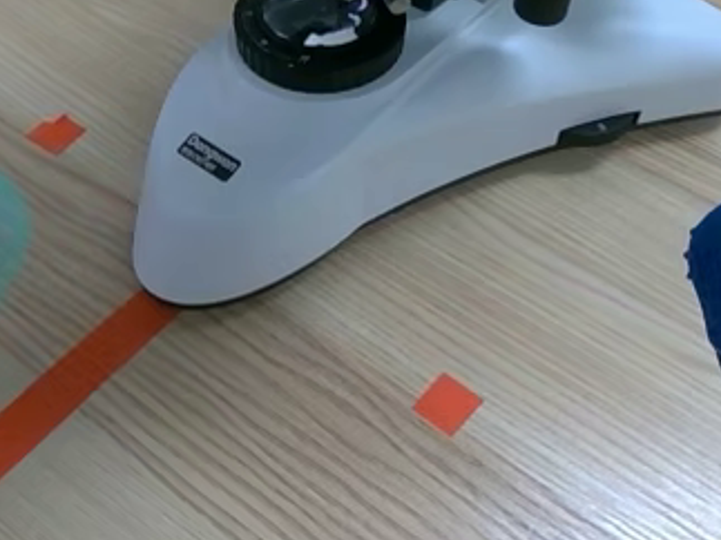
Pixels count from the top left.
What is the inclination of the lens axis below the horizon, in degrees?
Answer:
About 56°.
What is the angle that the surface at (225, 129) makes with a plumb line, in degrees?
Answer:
About 62°.
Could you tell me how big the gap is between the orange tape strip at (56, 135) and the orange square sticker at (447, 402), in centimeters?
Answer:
About 19.9cm.
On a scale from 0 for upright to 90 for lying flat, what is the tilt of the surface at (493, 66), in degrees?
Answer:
About 56°.
